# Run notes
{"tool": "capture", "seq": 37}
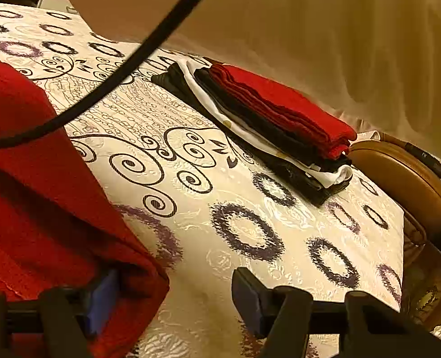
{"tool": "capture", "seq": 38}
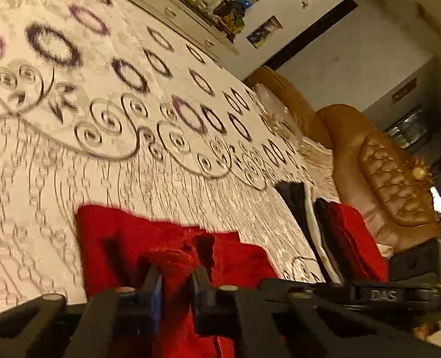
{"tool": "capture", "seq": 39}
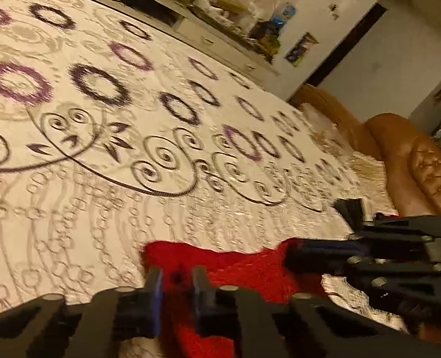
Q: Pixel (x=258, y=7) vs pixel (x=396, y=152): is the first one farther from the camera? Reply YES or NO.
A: YES.
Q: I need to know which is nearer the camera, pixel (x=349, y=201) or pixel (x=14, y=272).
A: pixel (x=14, y=272)
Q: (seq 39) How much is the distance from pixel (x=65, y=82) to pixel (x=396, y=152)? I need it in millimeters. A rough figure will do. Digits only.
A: 2084
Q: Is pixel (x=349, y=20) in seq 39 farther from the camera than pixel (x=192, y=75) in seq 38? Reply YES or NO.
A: YES.
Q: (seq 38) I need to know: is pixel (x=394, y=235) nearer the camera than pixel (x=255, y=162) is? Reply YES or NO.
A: NO.
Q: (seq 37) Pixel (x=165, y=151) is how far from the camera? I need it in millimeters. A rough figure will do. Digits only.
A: 316
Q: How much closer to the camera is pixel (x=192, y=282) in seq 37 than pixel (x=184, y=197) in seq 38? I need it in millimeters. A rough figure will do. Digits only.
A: 101
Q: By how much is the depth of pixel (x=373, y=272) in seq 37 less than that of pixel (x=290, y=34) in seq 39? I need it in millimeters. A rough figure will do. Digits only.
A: 2308
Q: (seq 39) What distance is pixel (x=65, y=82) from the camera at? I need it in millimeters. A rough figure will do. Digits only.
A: 259
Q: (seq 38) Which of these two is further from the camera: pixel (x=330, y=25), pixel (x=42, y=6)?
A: pixel (x=330, y=25)
